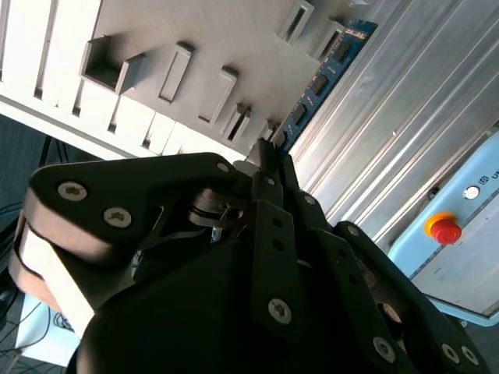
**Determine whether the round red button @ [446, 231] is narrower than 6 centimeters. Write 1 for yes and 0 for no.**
1

